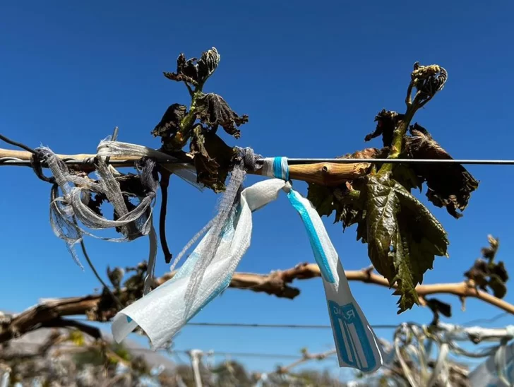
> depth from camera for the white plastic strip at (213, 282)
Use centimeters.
39.5 centimeters
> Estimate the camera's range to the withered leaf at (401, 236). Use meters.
0.416 meters
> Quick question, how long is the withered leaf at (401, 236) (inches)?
3.1 inches
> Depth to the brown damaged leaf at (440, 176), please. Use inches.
17.5 inches
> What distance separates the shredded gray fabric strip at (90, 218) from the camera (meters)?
0.433 meters
